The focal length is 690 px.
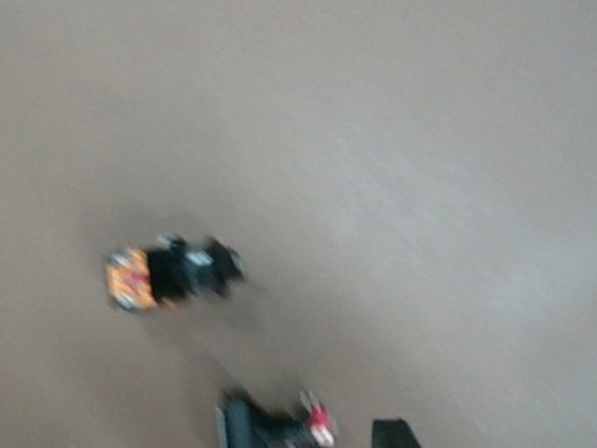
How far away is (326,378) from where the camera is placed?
0.42 meters

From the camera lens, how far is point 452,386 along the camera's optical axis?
0.41 metres

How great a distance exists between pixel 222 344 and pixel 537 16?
0.27m

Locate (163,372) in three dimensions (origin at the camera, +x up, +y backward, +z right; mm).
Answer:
(-92, -424, -84)

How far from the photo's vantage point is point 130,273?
1.317ft

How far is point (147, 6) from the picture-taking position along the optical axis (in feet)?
1.42

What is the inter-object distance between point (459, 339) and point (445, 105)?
0.14m

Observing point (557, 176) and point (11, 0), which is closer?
point (557, 176)

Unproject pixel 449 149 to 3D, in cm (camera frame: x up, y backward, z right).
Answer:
(4.4, -41.8, 8.8)

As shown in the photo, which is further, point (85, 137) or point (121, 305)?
point (85, 137)

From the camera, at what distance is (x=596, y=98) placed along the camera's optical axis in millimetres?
413

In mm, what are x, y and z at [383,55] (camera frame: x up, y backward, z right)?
(103, -423, 51)

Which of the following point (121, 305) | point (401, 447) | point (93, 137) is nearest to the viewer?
point (401, 447)

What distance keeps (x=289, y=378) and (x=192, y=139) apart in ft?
0.52

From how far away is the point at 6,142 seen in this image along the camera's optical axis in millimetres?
437

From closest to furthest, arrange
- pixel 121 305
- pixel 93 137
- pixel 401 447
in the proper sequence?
pixel 401 447 → pixel 121 305 → pixel 93 137

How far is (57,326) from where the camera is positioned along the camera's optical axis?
0.43 m

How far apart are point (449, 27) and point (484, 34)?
0.02 meters

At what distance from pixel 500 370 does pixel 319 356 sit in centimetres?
10.3

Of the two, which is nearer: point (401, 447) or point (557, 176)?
point (401, 447)

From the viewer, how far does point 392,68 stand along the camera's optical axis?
0.42 metres

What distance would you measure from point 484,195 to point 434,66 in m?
0.08

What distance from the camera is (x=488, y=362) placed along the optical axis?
411mm
